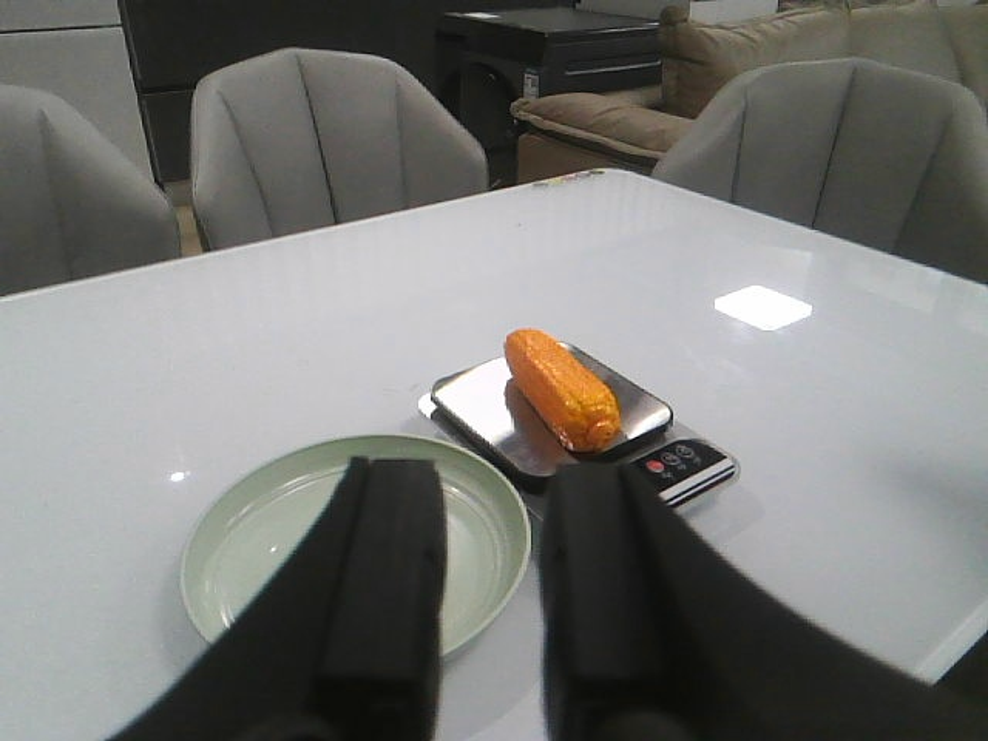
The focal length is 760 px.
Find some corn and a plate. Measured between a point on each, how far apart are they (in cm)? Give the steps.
Corn: pixel (575, 402), depth ≈ 48.3 cm
Plate: pixel (258, 521), depth ≈ 47.3 cm
Offset in the image plane ≈ 21.1 cm
Depth offset = 48.3 - 47.3 = 1.0 cm
Total distance = √(offset in the image plane² + depth offset²) = √(21.1² + 1.0²) = 21.1 cm
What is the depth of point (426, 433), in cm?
57.6
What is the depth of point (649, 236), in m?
0.941
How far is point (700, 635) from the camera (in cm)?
7.2
